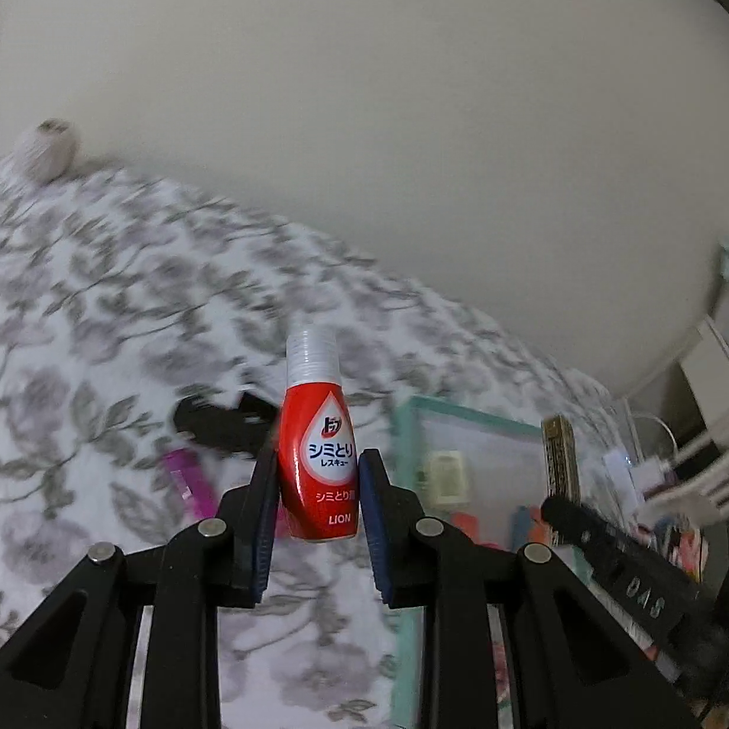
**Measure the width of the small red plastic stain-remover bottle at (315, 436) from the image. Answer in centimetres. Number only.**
2.4

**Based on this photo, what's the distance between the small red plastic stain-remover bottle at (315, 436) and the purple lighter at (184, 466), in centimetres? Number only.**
16.8

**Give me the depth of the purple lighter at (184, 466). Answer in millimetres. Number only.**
243

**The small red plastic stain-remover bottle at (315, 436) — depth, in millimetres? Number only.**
114

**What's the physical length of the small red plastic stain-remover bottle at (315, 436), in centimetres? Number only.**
7.2

